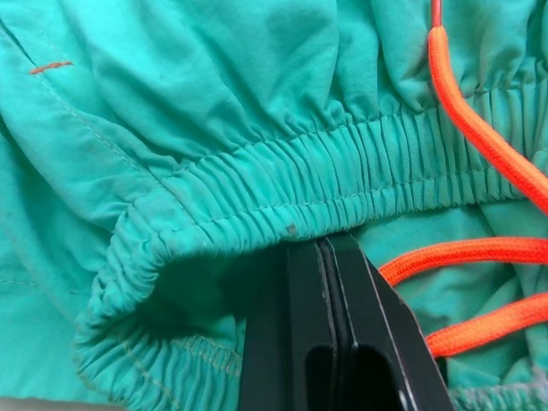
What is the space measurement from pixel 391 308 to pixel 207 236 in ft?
0.123

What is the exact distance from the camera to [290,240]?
0.075 m

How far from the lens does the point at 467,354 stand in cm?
7.5

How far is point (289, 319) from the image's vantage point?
0.201 feet

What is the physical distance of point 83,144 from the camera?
7.9cm

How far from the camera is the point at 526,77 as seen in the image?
0.083m

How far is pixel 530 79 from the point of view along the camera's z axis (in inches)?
3.25

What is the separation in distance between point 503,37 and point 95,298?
10.5 cm

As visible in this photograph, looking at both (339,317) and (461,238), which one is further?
(461,238)

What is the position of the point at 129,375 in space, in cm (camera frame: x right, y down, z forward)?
(-2.9, 3.4, 7.0)

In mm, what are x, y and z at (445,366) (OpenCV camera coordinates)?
(36, 34, 72)

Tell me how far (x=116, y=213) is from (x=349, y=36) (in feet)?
0.227

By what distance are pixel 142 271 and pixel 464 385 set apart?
0.222 ft

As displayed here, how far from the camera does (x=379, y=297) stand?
0.065m

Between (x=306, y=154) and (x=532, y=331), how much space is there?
0.200 feet

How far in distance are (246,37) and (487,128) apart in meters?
0.056

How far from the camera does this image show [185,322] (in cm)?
8.3

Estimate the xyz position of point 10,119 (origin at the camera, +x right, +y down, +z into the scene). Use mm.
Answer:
(-60, -20, 79)

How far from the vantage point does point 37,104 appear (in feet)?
0.261
